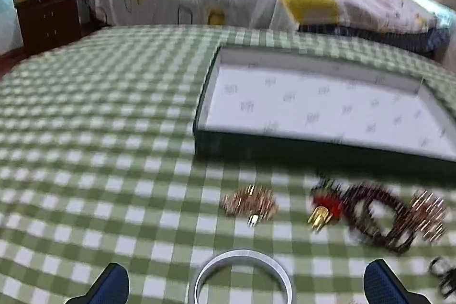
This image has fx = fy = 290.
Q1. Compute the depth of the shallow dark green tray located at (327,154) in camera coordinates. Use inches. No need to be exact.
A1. Approximately 10 inches.

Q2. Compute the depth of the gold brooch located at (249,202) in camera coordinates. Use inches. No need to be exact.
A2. Approximately 9 inches.

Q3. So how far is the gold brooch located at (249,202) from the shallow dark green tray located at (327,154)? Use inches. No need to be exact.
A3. Somewhere around 3 inches.

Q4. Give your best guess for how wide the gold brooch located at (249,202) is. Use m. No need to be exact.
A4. Around 0.04 meters across.

